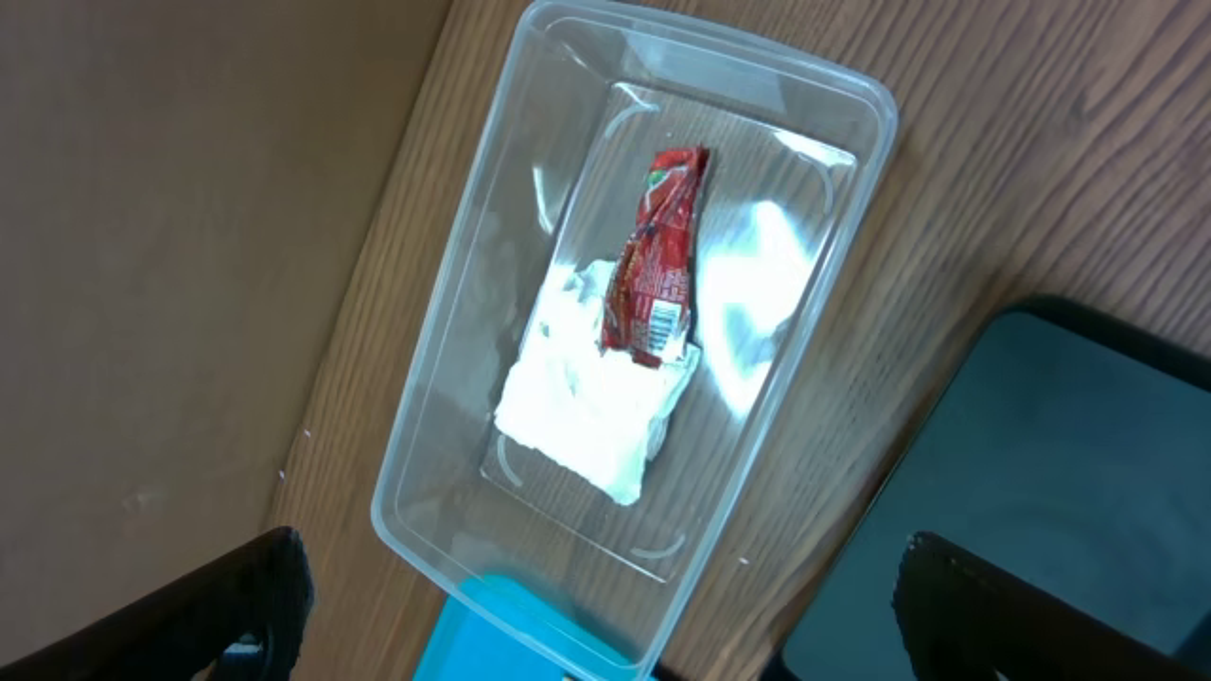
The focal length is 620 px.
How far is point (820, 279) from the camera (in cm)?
34.6
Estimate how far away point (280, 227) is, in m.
0.407
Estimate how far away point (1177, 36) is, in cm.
28.4
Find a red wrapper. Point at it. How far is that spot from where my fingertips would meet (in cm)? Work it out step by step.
Where the fingertips would meet: pixel (598, 563), depth ≈ 9.5 cm
Red wrapper: pixel (646, 324), depth ≈ 35.6 cm
Forward = object depth − fingertip depth = 35.6 − 9.5 = 26.1 cm
Right of the fingertips ≈ 2.7 cm
Down from the fingertips ≈ -4.3 cm
Distance = √(forward² + right² + down²) = √(26.1² + 2.7² + (-4.3)²) = 26.6 cm
